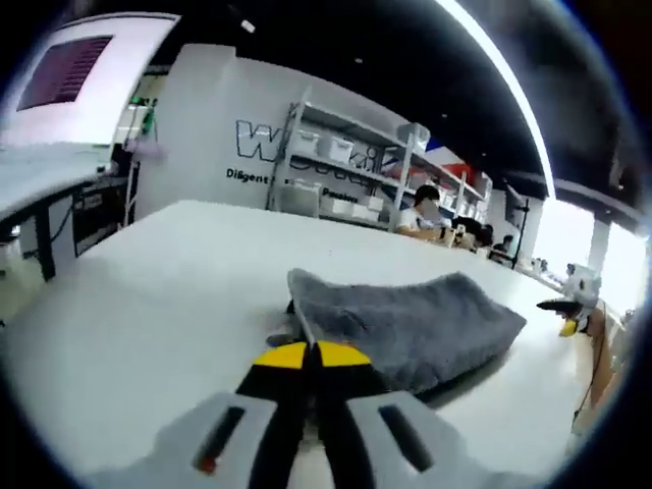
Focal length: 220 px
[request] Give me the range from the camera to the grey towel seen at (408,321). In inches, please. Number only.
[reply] 8
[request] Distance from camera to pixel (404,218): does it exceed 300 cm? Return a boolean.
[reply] False
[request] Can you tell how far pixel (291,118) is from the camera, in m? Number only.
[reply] 2.32
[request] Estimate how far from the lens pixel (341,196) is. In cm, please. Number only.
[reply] 297
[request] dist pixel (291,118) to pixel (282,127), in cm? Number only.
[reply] 17
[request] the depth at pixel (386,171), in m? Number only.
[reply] 3.10
